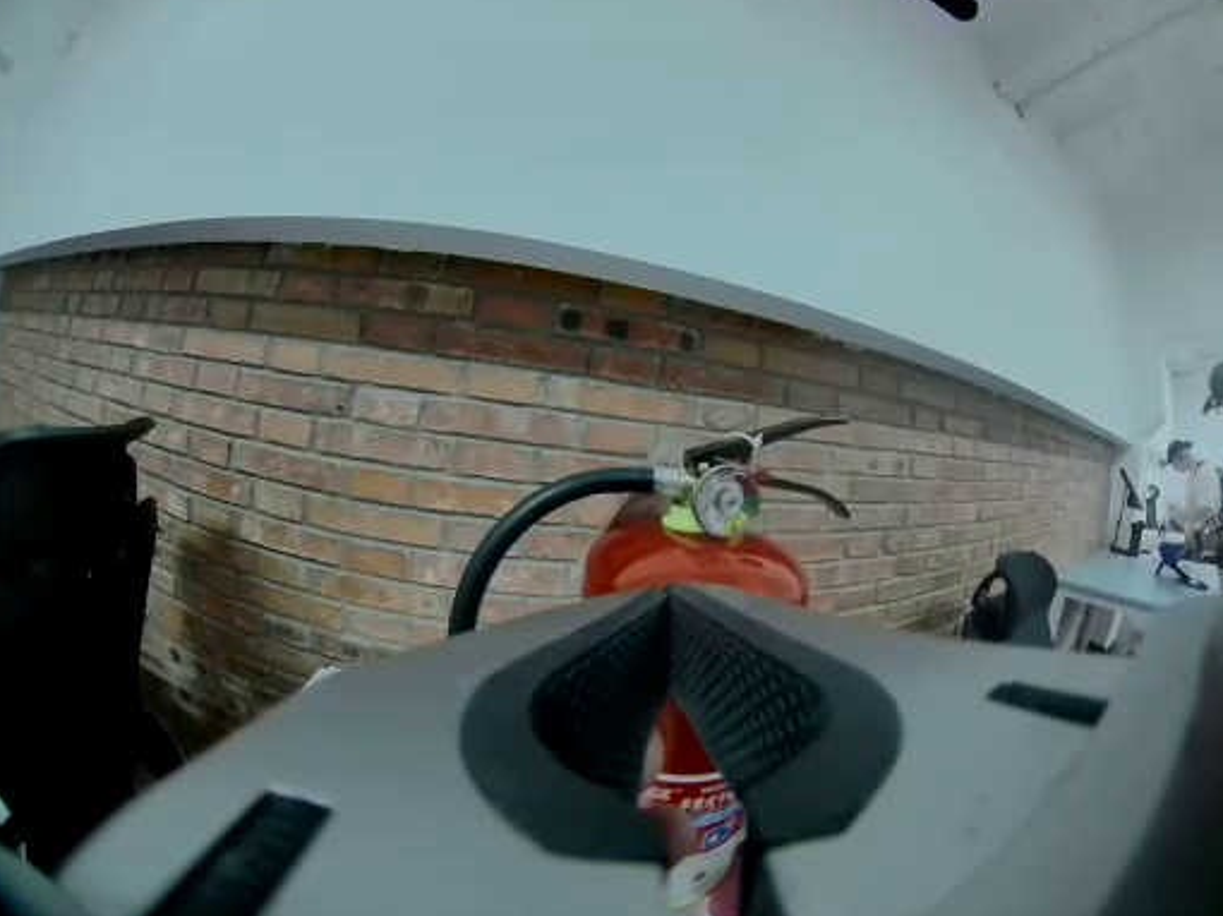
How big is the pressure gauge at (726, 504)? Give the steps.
Actual size ≈ 3.5 cm
Endpoints: (726, 466), (726, 535)
Size in the image = 535 − 466 = 69 px
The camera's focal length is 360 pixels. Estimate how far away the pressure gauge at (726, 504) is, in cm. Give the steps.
Distance from the camera = focal length × actual size / size in the image = 360 × 3.5 / 69 = 18.3 cm
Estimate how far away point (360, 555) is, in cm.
44.0
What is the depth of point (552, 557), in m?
0.525
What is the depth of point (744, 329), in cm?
63.7
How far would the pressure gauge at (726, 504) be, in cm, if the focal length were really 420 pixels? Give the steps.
Distance from the camera = focal length × actual size / size in the image = 420 × 3.5 / 69 = 21.3 cm
